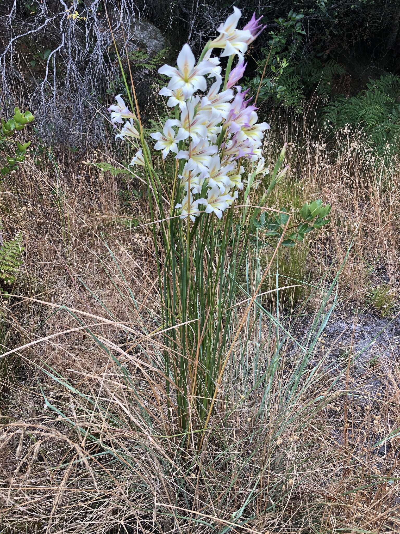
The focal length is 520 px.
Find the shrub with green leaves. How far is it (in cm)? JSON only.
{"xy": [299, 229], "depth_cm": 148.7}
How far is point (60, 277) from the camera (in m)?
1.711
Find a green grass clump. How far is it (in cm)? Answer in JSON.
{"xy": [382, 299], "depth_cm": 172.1}
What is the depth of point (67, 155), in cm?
240.3
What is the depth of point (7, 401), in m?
1.384
